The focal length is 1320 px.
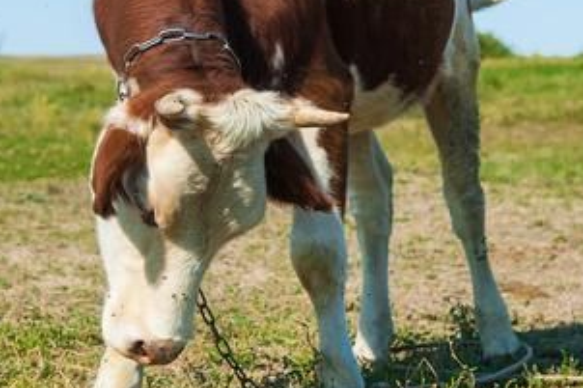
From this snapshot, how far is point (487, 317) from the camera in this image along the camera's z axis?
7.16 meters

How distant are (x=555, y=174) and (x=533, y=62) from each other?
1384 inches

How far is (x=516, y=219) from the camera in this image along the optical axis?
1258 centimetres

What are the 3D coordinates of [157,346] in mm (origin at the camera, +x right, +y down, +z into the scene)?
(-444, 506, 4454)

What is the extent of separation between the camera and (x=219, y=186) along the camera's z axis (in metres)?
4.47

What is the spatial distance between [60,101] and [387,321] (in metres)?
29.9

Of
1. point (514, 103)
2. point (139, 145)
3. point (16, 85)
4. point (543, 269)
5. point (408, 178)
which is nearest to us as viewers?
point (139, 145)

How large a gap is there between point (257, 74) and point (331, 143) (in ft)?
1.45

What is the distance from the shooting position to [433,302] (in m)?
8.76

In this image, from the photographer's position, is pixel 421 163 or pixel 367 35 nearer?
pixel 367 35

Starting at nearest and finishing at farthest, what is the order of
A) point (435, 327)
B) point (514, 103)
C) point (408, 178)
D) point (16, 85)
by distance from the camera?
1. point (435, 327)
2. point (408, 178)
3. point (514, 103)
4. point (16, 85)

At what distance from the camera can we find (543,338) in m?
7.63

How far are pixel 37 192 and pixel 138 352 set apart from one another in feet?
33.5

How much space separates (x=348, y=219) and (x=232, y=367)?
6620 millimetres

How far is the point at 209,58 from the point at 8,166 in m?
12.8

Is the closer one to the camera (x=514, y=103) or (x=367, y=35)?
(x=367, y=35)

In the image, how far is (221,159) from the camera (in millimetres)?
4375

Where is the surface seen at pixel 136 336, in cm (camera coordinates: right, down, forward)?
(-52, 48, 448)

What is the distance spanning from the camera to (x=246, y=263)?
10090 mm

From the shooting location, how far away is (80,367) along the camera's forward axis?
5746 mm

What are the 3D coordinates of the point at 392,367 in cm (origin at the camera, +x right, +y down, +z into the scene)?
(52, 89, 680)

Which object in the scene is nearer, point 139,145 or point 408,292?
point 139,145

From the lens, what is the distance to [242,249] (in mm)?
10716
